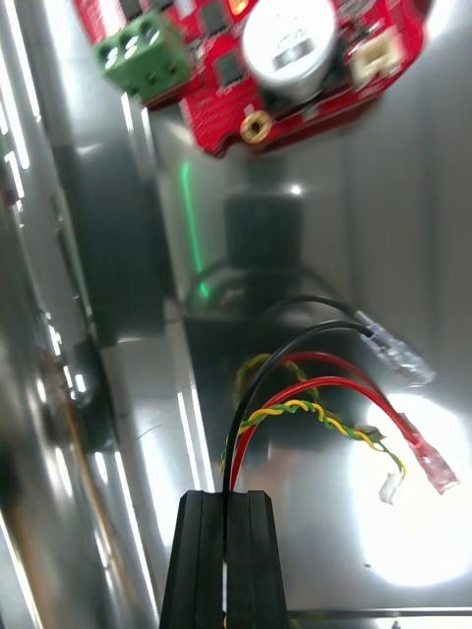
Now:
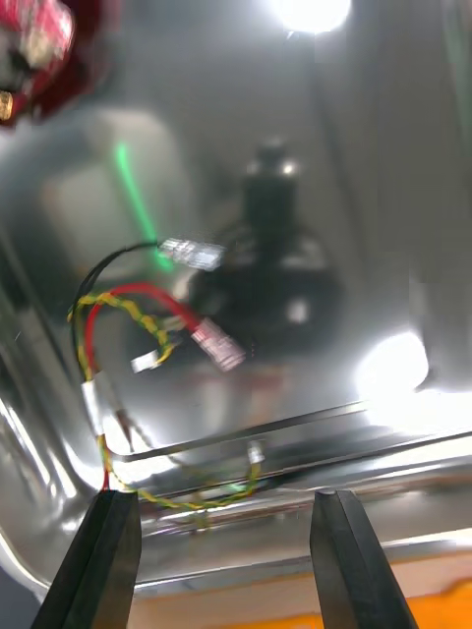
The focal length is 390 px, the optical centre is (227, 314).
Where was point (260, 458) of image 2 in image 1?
out of view
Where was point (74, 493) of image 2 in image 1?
out of view
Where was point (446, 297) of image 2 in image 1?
out of view
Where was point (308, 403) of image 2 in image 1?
out of view
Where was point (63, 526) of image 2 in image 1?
out of view
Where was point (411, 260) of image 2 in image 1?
out of view
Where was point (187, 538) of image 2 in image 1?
out of view
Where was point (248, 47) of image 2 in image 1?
out of view
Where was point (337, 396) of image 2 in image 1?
out of view
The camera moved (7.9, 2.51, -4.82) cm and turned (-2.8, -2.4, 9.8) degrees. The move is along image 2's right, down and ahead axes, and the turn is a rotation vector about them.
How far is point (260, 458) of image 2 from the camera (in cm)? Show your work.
Same point in image 1: out of view, so can't triangulate
Estimated depth: about 17.7 cm
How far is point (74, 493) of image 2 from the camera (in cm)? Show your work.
Same point in image 1: out of view, so can't triangulate
Estimated depth: about 18.8 cm
